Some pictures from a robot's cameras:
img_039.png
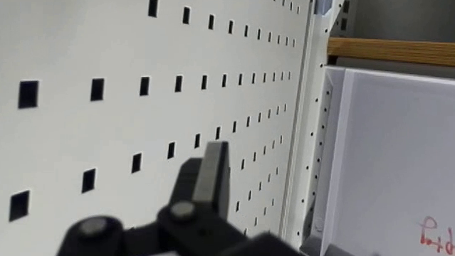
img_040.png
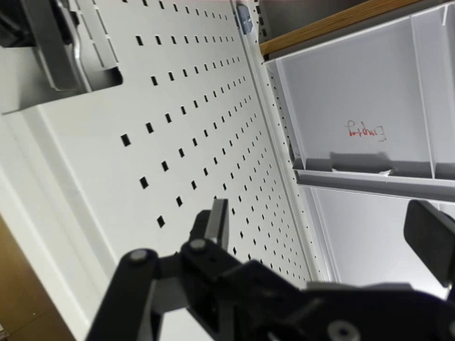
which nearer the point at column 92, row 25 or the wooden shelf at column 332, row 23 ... The point at column 92, row 25
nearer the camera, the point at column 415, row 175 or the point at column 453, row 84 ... The point at column 453, row 84
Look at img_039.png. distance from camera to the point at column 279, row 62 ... 19.9 inches
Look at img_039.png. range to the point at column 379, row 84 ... 23.0 inches
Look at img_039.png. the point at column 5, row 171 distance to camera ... 6.6 inches
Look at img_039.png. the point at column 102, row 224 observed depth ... 4.4 inches
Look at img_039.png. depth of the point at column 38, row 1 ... 6.6 inches
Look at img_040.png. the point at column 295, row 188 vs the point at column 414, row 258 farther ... The point at column 295, row 188
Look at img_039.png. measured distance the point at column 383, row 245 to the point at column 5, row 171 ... 19.8 inches
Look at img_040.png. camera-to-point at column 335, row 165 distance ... 27.1 inches
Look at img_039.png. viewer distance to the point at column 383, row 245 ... 22.8 inches
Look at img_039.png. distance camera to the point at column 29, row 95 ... 6.7 inches
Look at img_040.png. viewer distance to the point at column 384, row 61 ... 20.1 inches
